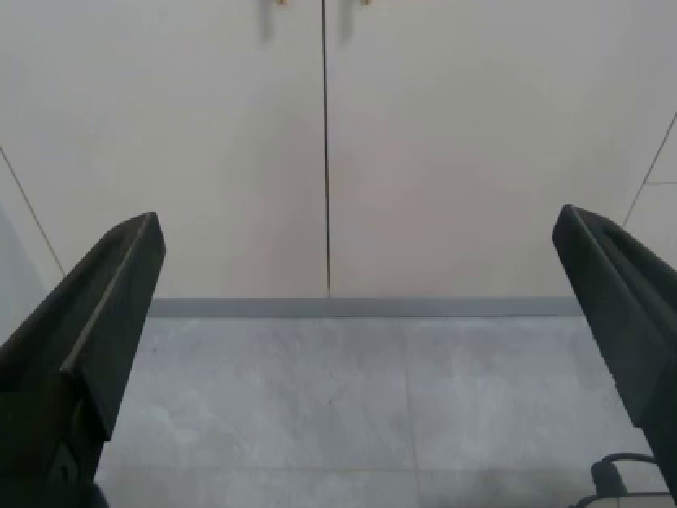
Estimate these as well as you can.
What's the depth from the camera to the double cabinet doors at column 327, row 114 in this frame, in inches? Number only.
24.3
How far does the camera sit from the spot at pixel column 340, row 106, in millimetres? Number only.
609
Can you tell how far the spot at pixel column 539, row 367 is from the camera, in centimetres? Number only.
90.3
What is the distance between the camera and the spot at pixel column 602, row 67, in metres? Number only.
0.582
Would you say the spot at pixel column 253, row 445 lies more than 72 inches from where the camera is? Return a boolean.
False
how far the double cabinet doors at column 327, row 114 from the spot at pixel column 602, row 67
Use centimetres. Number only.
30.6
